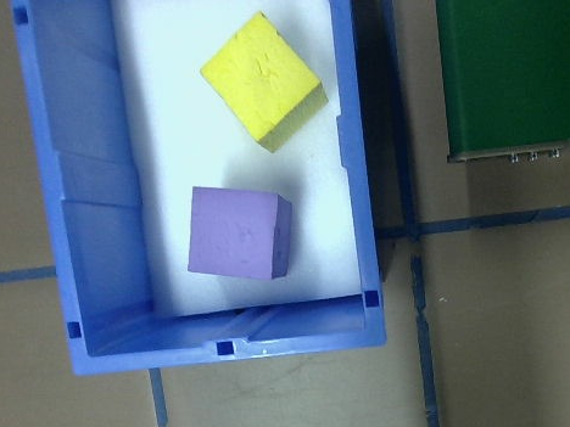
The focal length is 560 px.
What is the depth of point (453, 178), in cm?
46.5
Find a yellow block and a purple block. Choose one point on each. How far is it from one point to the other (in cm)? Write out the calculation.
Yellow block: at (264, 82), depth ≈ 37.9 cm
Purple block: at (239, 230), depth ≈ 39.1 cm
Offset in the image plane ≈ 10.1 cm
Depth offset = 39.1 - 37.9 = 1.2 cm
Distance = √(offset in the image plane² + depth offset²) = √(10.1² + 1.2²) = 10.2 cm
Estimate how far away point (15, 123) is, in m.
0.483
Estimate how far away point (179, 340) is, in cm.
38.4
